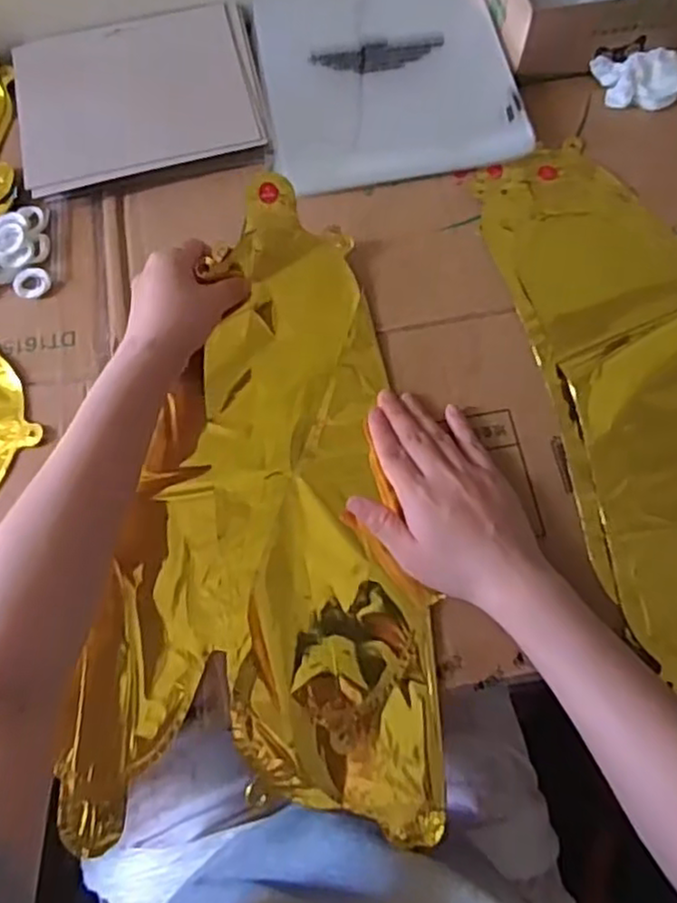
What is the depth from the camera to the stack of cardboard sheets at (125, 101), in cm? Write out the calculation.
Edges: (18, 124), (256, 71)
Real span across the view ≈ 20.7 cm
Span in pixels = sqrt((256 - 18)^2 + (124 - 71)^2) = 244 px
Focal length ≈ 700 px
Depth = focal length * real span / span in pixels = 700 * 20.7 / 244 = 59.4 cm
